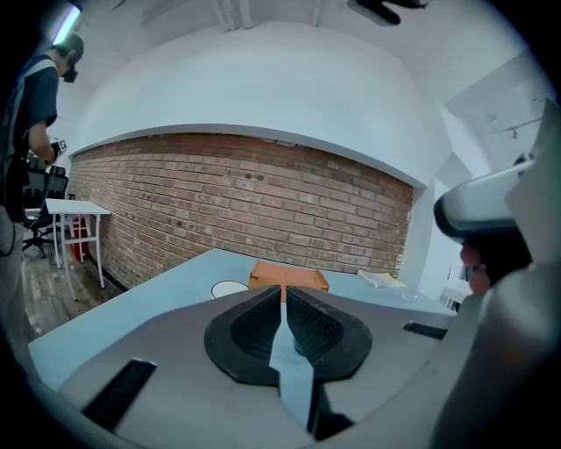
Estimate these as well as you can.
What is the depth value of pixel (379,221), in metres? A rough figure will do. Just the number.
0.72
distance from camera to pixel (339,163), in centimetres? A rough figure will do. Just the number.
70
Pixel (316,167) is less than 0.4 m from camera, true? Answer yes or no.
no
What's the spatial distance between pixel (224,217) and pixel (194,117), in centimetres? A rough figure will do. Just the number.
61
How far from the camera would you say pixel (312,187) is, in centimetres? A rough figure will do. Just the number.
71
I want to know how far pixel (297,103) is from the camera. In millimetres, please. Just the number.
550
